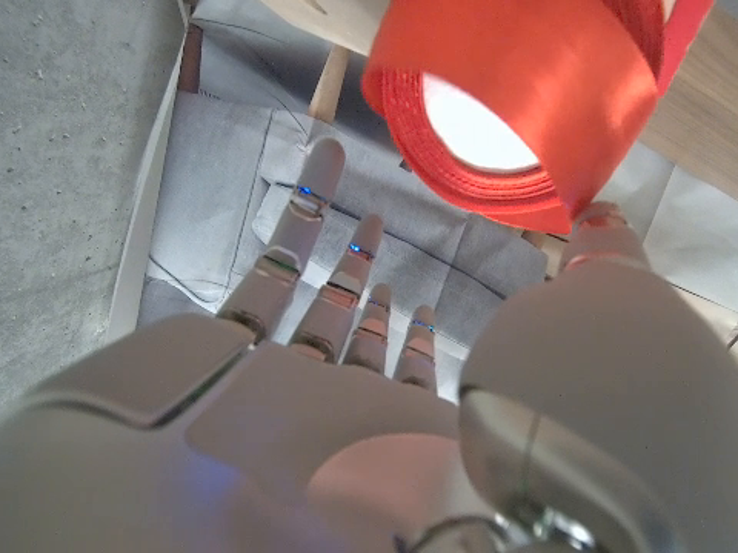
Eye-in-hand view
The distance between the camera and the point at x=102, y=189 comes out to 55cm.
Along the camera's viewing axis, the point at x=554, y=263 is 46cm out.
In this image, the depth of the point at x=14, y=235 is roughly 46cm.
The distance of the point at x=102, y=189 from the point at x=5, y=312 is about 18cm.
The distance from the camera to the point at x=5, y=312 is 49cm.
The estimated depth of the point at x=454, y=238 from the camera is 49cm.
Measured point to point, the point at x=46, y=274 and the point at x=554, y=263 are 70cm apart.
